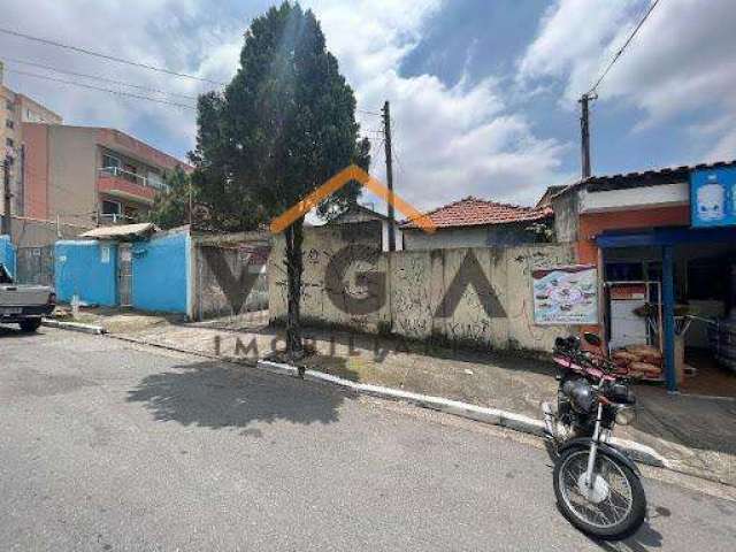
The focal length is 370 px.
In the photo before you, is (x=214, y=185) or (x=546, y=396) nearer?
(x=546, y=396)

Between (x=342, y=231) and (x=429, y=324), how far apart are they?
2.99 meters

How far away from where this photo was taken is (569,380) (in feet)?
11.0

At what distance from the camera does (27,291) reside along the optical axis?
29.0 ft

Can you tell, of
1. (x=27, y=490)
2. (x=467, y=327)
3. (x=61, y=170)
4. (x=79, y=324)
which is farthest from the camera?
(x=61, y=170)

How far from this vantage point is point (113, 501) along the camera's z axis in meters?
2.54

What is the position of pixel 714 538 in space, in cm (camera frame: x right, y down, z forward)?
(238, 181, 251)

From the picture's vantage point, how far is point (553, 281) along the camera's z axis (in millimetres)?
6391

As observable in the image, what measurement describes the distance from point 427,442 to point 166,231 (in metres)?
11.0

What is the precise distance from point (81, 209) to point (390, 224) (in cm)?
2375

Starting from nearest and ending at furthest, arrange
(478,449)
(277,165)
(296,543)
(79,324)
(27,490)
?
1. (296,543)
2. (27,490)
3. (478,449)
4. (277,165)
5. (79,324)

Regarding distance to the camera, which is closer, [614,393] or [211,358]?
[614,393]

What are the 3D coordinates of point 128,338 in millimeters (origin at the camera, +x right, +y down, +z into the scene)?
(-5668, 1482, 8648)

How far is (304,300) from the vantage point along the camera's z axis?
921 centimetres

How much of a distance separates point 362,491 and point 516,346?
4.92 meters

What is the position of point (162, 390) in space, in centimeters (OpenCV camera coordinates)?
(-282, 157, 503)

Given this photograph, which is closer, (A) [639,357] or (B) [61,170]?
(A) [639,357]

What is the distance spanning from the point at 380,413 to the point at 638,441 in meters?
2.87

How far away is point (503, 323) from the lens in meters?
6.97

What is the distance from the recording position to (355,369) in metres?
6.18

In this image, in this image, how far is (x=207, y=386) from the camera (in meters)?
5.28

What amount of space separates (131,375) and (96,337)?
4243mm

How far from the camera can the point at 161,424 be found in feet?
12.7
